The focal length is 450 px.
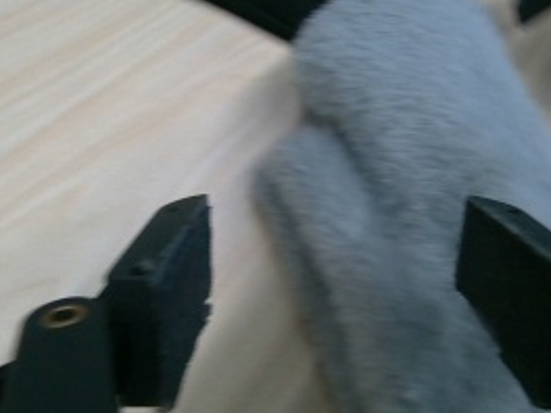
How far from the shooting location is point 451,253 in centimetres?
14.9

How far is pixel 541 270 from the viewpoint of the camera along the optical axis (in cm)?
7.4

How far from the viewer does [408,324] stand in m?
0.149

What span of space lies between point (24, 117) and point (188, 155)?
0.070 meters

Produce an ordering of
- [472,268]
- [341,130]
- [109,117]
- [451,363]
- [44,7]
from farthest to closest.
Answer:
[44,7]
[109,117]
[341,130]
[451,363]
[472,268]

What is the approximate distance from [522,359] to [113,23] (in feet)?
0.754

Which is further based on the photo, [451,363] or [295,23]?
[295,23]

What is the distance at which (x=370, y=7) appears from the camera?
7.40 inches

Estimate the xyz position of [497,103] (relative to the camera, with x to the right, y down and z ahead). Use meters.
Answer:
(0.087, -0.041, 0.173)

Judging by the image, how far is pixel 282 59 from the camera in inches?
9.34

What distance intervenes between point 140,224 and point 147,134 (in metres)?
0.044

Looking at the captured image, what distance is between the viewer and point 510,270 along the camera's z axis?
0.272 feet

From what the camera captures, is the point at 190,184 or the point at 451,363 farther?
the point at 190,184

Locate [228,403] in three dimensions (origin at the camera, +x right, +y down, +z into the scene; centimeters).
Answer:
(-1.6, 6.7, 15.5)

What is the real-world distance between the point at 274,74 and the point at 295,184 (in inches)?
3.19

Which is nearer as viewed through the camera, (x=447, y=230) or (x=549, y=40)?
(x=447, y=230)

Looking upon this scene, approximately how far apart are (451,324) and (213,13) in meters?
0.197

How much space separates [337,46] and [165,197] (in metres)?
0.093

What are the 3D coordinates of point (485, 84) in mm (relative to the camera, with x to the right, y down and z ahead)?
(83, -49, 175)

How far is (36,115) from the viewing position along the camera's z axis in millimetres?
196

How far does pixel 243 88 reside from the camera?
223 mm

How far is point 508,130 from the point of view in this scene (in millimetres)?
168

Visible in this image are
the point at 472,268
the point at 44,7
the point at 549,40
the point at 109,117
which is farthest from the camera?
the point at 549,40
